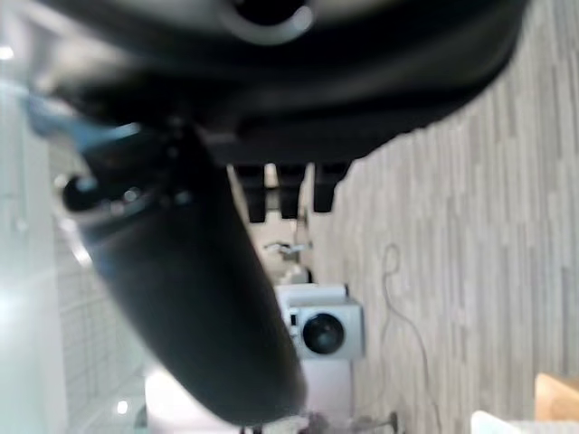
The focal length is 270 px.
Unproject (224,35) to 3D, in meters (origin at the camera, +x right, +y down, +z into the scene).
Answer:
(-0.011, -0.034, 0.048)

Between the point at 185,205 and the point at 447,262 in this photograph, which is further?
the point at 447,262

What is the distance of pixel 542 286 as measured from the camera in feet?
2.66

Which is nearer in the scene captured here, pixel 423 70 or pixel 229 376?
pixel 423 70

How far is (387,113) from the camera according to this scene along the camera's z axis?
74mm

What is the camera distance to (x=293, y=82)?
59 millimetres

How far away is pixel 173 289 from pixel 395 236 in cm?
179.0

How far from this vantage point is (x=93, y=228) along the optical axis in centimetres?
6.1

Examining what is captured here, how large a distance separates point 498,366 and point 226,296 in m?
1.27

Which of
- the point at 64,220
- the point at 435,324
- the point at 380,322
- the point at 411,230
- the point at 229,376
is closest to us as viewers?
the point at 64,220

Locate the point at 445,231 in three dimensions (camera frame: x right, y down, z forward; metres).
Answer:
(0.716, 0.023, 1.246)

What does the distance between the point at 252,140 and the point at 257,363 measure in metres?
0.07

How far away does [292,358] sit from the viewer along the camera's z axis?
0.11 m

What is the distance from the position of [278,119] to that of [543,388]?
58.5 cm

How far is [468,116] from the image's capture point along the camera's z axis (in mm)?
1091

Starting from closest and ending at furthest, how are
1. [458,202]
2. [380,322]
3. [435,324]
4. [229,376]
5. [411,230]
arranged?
[229,376] → [458,202] → [435,324] → [411,230] → [380,322]

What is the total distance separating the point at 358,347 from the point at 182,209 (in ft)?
8.30

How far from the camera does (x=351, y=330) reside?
90.38 inches

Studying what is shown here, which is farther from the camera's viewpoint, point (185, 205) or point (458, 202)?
point (458, 202)

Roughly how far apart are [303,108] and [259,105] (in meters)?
0.01

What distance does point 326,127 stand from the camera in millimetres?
76

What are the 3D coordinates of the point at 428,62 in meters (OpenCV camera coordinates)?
(0.031, -0.037, 0.061)

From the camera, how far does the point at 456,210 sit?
1.17 m
